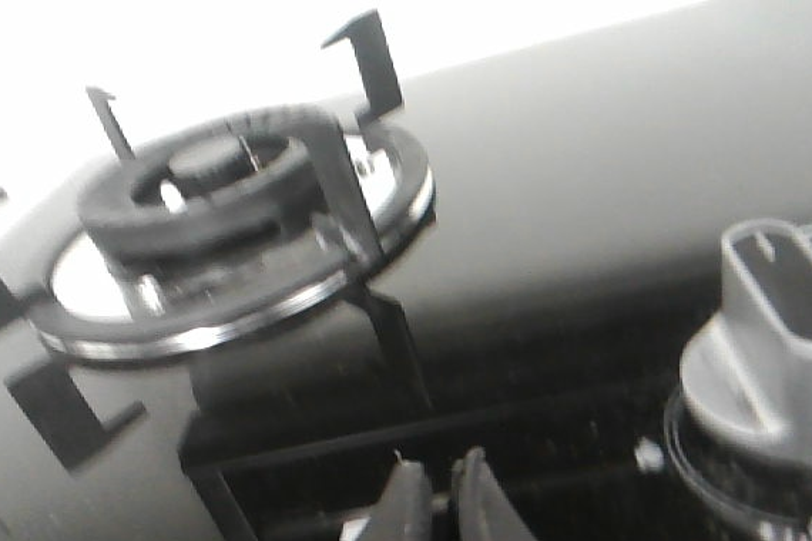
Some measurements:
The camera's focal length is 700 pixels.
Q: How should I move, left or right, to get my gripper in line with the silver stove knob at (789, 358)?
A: right
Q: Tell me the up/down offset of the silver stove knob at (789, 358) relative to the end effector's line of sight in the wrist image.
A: 1.8 centimetres up
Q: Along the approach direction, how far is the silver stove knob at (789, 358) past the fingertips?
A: approximately 2.1 centimetres
